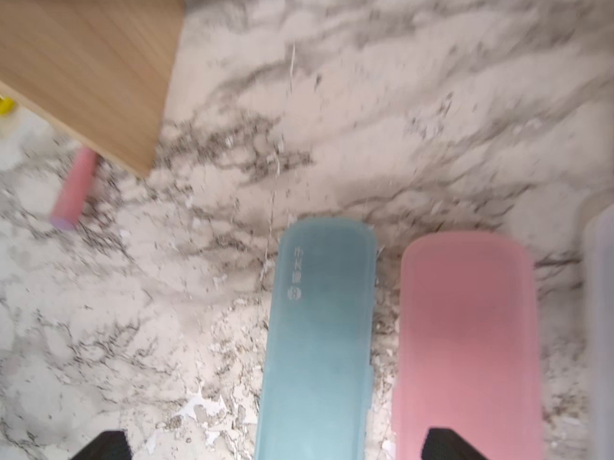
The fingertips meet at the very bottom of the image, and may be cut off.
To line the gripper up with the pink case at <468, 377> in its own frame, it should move 4.6 inches right and 2.1 inches down.
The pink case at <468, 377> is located 6.1 inches from the end effector's fingertips.
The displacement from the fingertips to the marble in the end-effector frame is 4.4 inches right, 3.2 inches up and 8.4 inches forward.
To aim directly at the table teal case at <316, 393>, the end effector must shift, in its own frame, down.
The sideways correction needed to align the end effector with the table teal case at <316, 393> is 1.2 inches right.
